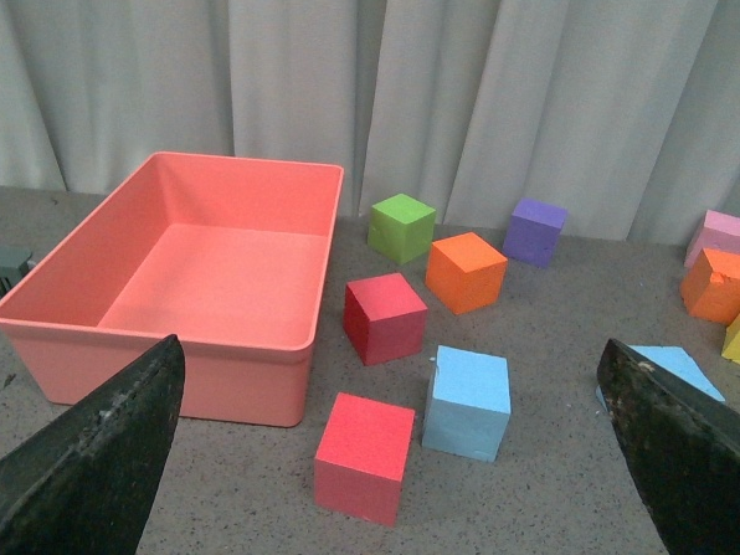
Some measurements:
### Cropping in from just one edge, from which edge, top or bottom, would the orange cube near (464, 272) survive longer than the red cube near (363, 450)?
bottom

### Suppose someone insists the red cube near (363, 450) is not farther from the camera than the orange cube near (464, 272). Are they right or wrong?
right

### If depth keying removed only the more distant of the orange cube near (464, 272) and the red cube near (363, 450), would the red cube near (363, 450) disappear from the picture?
no

